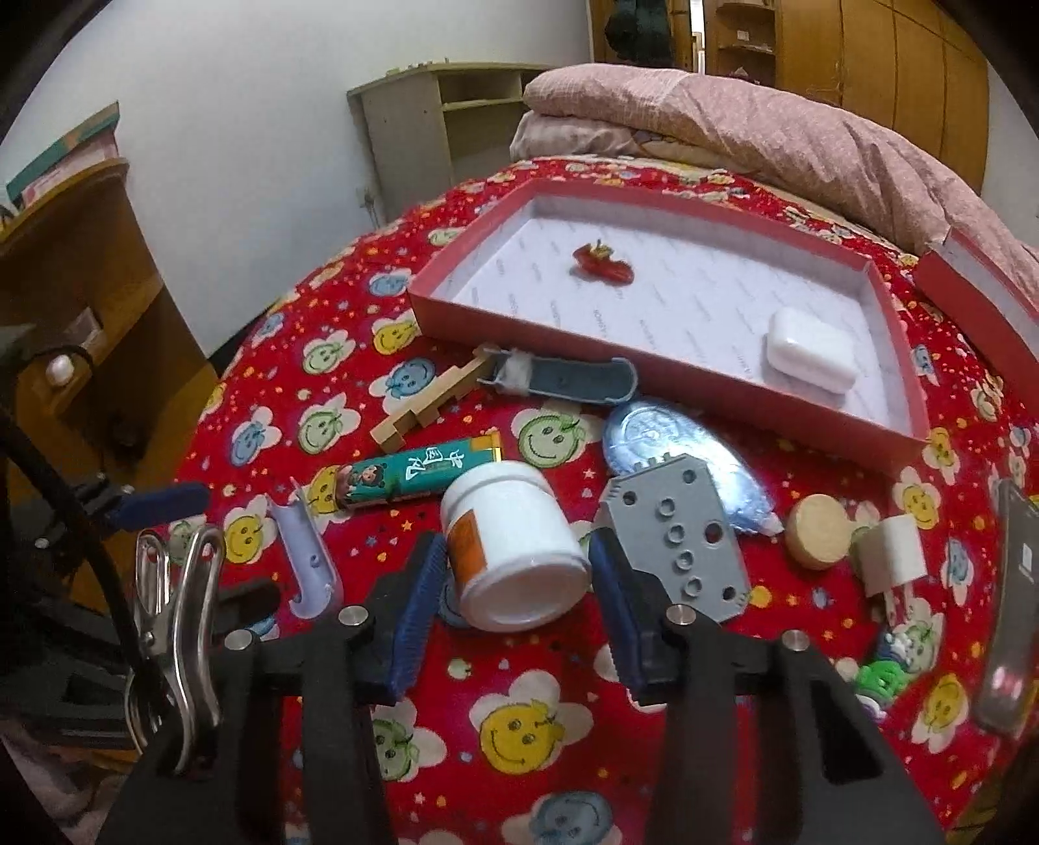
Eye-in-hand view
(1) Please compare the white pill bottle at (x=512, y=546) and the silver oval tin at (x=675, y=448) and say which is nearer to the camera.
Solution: the white pill bottle
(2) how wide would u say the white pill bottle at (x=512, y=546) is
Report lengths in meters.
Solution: 0.038 meters
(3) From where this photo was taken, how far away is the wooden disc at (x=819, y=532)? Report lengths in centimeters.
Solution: 12.3 centimeters
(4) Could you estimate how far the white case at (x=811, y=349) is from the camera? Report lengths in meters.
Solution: 0.159 meters
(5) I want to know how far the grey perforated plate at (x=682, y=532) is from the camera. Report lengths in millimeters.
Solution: 129 millimeters
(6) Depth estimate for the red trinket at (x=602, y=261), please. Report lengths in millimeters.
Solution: 230 millimeters
